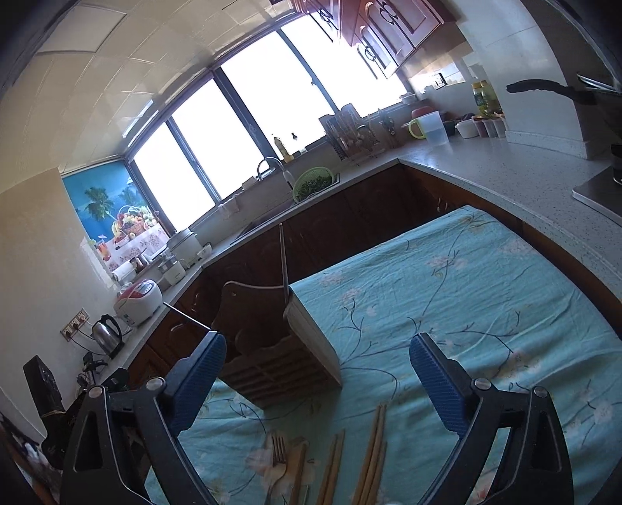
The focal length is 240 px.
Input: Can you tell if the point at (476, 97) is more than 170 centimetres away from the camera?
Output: no
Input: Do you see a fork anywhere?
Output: yes
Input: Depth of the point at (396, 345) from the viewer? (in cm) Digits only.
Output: 30.0
